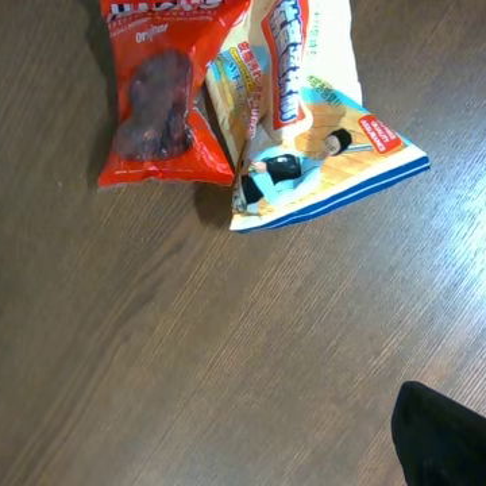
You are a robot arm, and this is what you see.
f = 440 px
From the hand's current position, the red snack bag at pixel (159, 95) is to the left.
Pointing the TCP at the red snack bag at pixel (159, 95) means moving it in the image up.
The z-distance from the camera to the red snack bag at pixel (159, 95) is 30.5cm.
